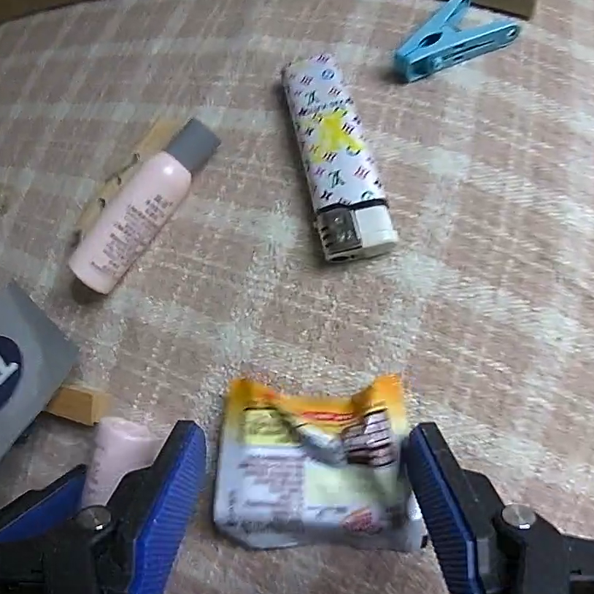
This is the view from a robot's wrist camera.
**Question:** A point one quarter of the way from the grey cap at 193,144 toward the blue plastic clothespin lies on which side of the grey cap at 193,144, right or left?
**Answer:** right

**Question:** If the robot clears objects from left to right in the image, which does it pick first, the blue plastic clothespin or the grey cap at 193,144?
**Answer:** the grey cap

